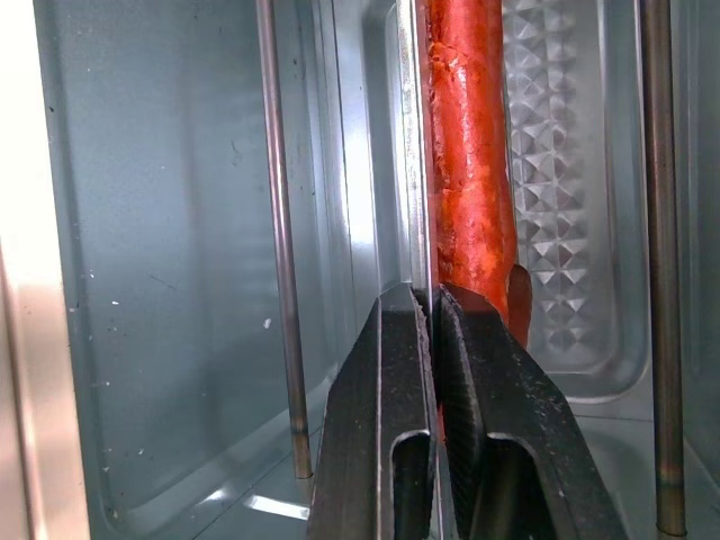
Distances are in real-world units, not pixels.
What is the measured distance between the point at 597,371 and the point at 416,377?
20.0 cm

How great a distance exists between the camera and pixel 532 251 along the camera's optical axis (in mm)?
230

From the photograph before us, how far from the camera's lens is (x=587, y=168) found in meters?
0.218

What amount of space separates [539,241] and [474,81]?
14.8 centimetres

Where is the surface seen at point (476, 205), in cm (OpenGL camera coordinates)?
(2.7, 1.5, -9.9)

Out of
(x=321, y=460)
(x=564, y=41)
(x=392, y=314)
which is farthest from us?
(x=564, y=41)

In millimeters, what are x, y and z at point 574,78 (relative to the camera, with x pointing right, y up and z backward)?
(107, 94, -215)

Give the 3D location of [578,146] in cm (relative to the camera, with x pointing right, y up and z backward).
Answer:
(11.0, 6.1, -21.8)

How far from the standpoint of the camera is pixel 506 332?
0.073 metres

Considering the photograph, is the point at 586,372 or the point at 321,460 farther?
the point at 586,372

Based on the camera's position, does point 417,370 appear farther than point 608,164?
No

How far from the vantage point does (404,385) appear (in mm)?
64

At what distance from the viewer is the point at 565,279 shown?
0.744 feet

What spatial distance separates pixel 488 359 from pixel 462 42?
0.239 ft

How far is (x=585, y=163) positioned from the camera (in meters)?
0.218

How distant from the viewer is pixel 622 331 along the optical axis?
21.9 centimetres

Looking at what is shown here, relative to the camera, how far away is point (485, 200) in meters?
0.100

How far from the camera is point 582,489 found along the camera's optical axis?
0.053m

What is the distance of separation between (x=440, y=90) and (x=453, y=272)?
0.136ft

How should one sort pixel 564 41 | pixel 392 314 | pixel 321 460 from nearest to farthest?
pixel 321 460, pixel 392 314, pixel 564 41

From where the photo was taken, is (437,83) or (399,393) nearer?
(399,393)

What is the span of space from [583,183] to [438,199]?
15.4 centimetres
